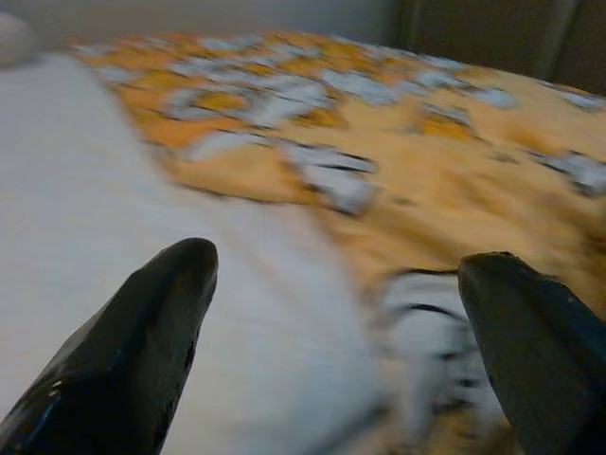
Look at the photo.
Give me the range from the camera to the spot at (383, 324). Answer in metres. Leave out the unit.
0.309
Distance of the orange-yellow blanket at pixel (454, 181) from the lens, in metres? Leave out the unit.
0.412
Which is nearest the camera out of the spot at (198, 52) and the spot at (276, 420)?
spot at (276, 420)
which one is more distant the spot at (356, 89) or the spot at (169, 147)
spot at (356, 89)
